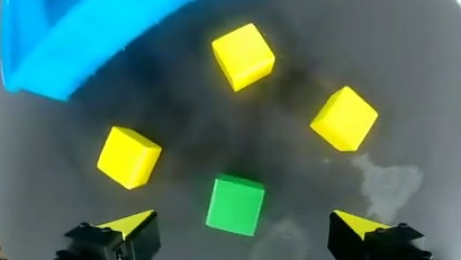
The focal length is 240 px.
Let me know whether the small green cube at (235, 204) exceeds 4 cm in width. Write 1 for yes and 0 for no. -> 0
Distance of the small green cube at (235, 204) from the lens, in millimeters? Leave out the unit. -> 132
